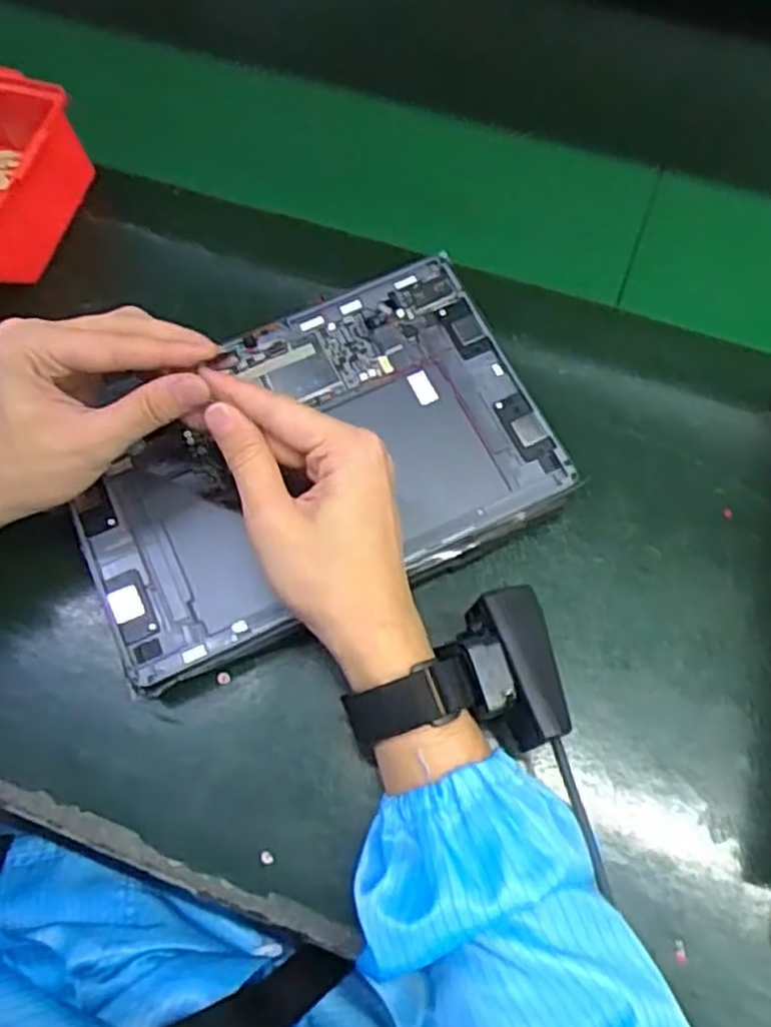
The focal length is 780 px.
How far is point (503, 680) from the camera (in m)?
0.334
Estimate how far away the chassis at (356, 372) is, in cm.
43.8
